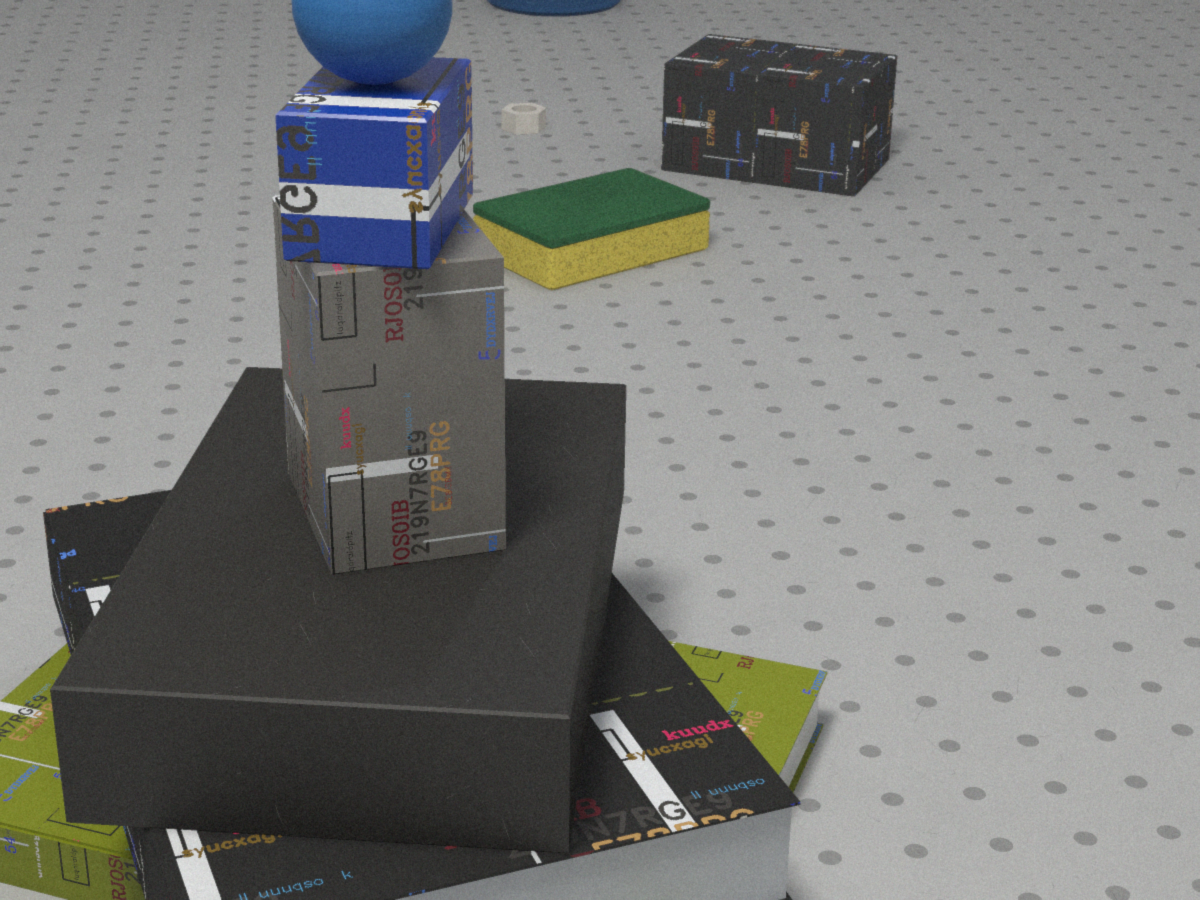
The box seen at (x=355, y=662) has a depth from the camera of 524 mm.
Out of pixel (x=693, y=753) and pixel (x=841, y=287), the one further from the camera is pixel (x=841, y=287).
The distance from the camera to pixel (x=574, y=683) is 517 mm.
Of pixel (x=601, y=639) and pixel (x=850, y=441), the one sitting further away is pixel (x=850, y=441).
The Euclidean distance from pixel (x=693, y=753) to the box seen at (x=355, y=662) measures 103 mm.
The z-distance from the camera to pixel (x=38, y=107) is 1337 mm.
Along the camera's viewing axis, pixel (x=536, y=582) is 563 mm out.
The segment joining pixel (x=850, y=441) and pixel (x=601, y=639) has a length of 295 mm.
